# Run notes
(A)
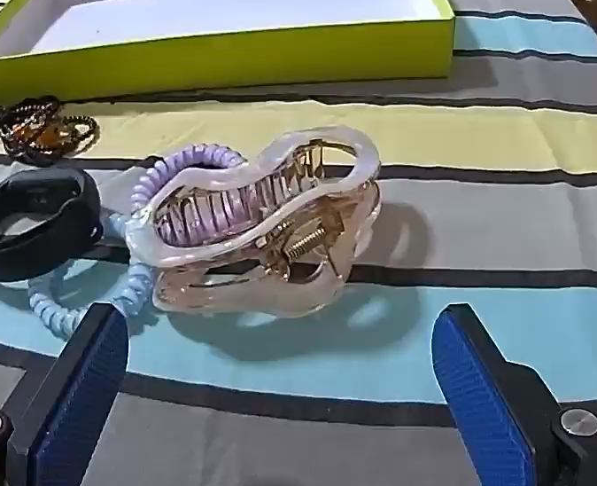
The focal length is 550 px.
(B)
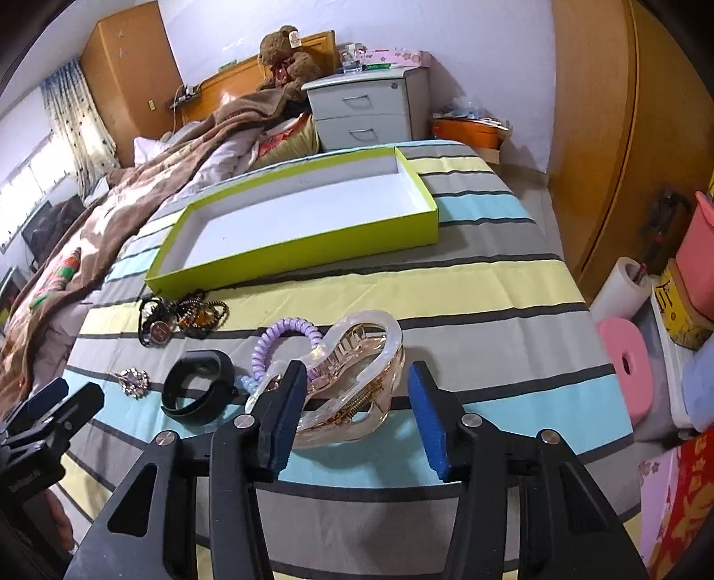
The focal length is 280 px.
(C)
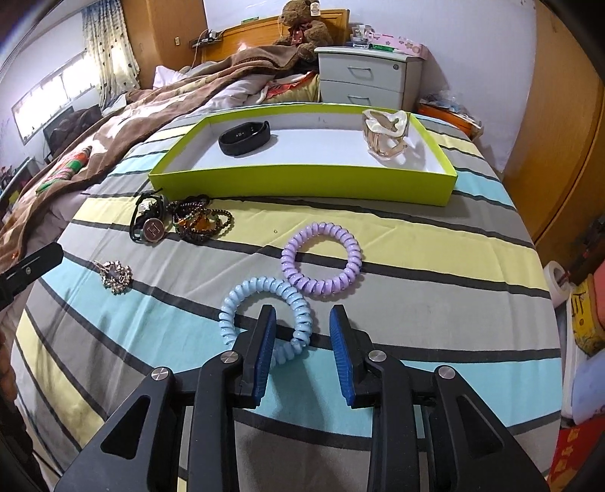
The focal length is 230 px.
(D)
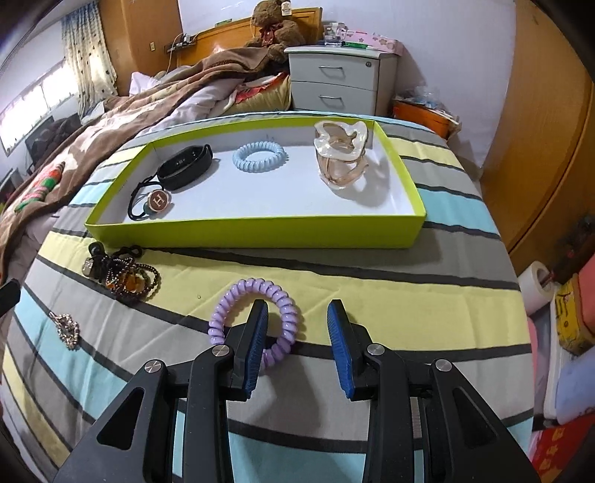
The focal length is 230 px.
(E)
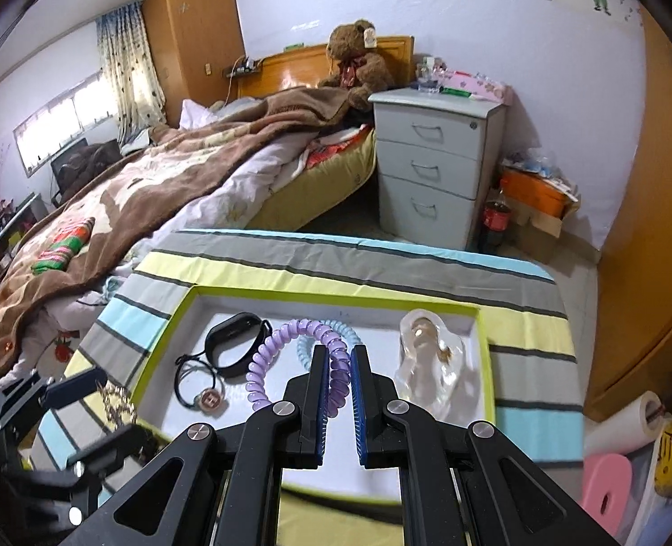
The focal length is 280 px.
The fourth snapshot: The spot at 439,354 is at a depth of 4.0 inches.
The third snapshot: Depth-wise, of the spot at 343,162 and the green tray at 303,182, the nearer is the green tray at 303,182.
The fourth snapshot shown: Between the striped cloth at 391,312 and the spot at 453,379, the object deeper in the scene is the striped cloth at 391,312.
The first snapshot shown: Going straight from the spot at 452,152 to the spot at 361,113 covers 1.9 inches.
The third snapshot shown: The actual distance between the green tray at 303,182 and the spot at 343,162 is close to 2.7 inches.
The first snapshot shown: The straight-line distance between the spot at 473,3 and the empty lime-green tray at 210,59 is 7.2 inches.
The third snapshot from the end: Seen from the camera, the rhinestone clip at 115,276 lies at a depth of 5.8 inches.
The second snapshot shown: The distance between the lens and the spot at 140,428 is 5.9 inches.
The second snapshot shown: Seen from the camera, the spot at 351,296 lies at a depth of 7.7 inches.
